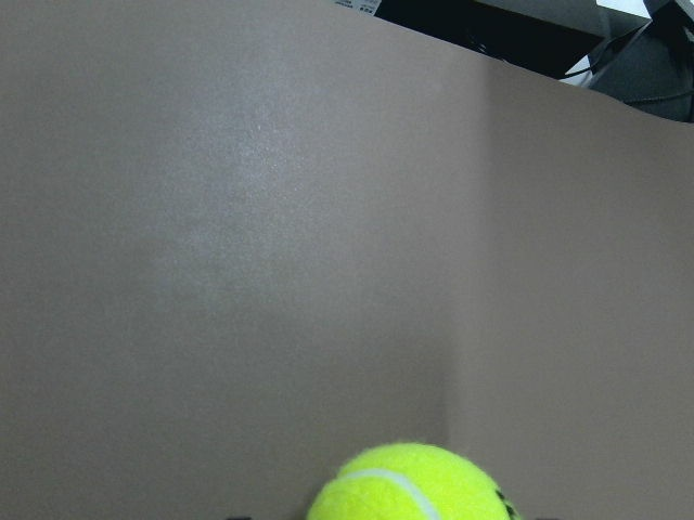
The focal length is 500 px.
What is the distance between the camera and the tennis ball @ <408, 485>? Answer in centimetres. Answer in a sentence.
Answer: The camera sees the tennis ball @ <408, 485> at a depth of 14.1 centimeters.
What is the distance between the camera and the spot at <165, 362>? Answer in centimetres. Answer in a sentence.
Answer: The camera sees the spot at <165, 362> at a depth of 17.4 centimeters.
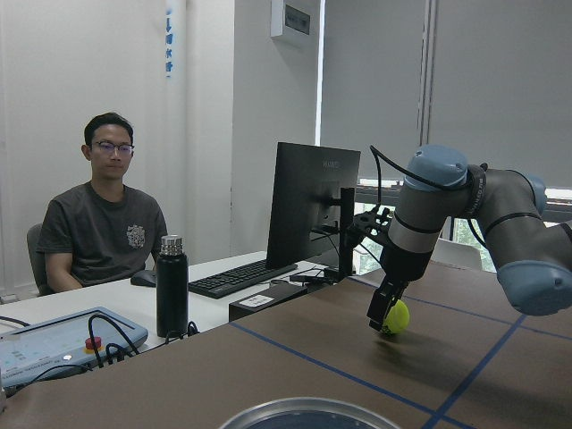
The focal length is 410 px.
What is the distance between the camera and the black bottle @ <172, 286>? Answer in centimetres. Answer in a sentence.
Answer: The camera sees the black bottle @ <172, 286> at a depth of 92.4 centimeters.
What is the distance between the camera and the monitor @ <314, 201>? Answer in centimetres. Answer in a sentence.
Answer: The camera sees the monitor @ <314, 201> at a depth of 115.7 centimeters.
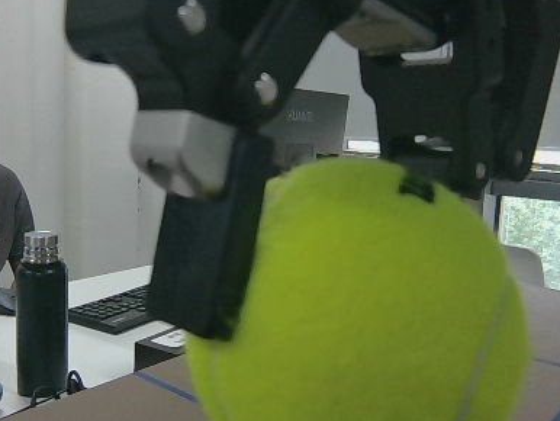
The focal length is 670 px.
What is the distance between the camera and the spot at <404, 225>? Answer in centimetres. Answer in a sentence.
Answer: The camera sees the spot at <404, 225> at a depth of 12.9 centimeters.
What is the distance between the camera and the spot at <187, 219>? Answer in centimetres. Answer in a sentence.
Answer: The camera sees the spot at <187, 219> at a depth of 12.0 centimeters.
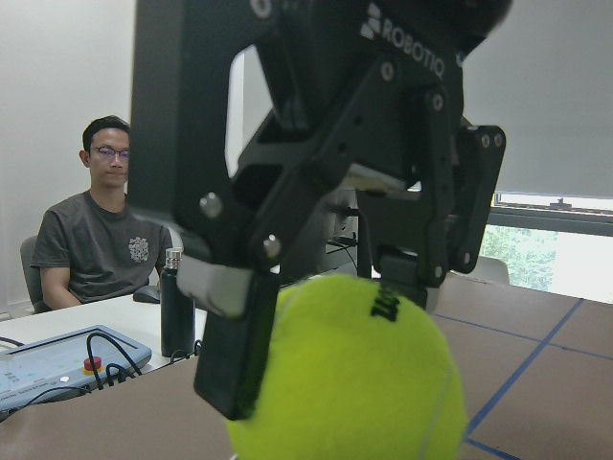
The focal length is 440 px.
What is the distance between the camera and the operator @ <106, 241>? Answer in centimetres. Answer in a sentence.
Answer: The camera sees the operator @ <106, 241> at a depth of 159.9 centimeters.
What is the distance between the camera and the spot at <499, 133>? Answer in centimetres. Answer in a sentence.
Answer: The camera sees the spot at <499, 133> at a depth of 17.0 centimeters.
